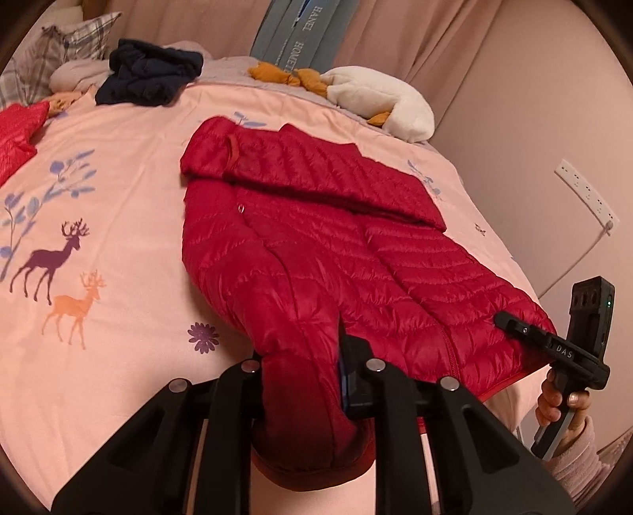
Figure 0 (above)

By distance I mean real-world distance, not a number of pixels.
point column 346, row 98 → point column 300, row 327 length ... 88.8 cm
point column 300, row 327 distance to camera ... 10.3 cm
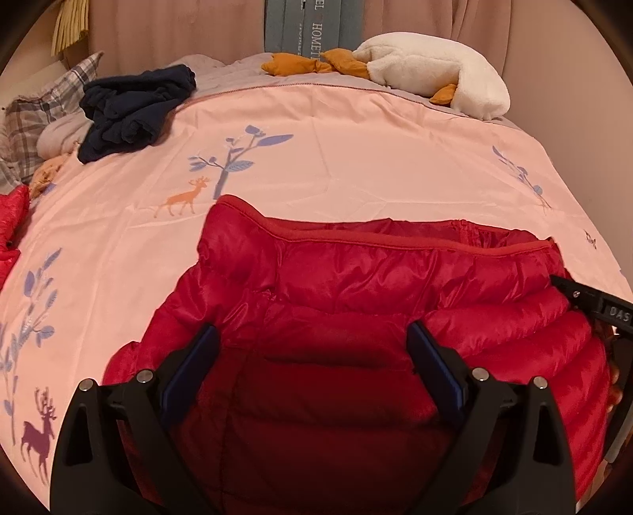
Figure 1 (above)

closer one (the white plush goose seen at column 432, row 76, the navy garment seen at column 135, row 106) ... the navy garment
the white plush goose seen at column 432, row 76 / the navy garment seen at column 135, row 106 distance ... 70.3 cm
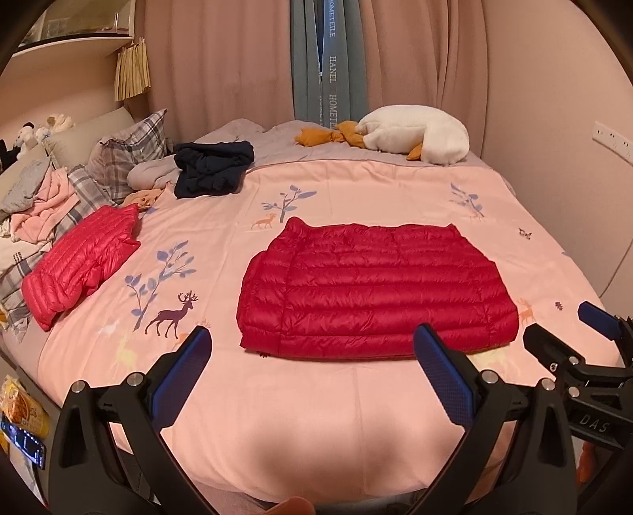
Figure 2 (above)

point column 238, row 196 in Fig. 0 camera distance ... 25.6 cm
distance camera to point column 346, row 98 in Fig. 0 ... 74.3 cm
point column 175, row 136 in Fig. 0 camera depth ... 36.0 cm
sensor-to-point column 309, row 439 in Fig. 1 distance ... 8.1 cm
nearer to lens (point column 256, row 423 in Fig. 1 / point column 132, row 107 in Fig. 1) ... point column 256, row 423 in Fig. 1
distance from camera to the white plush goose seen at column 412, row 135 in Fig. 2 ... 80.7 cm
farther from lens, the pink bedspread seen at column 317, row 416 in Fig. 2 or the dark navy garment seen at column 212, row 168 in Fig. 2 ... the dark navy garment
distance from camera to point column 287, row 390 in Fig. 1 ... 9.6 cm
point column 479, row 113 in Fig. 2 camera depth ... 113.2 cm
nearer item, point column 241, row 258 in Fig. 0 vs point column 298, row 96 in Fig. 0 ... point column 241, row 258 in Fig. 0
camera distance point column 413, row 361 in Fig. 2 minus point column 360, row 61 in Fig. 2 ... -75.7 cm
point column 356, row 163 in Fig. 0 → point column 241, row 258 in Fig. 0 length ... 30.2 cm
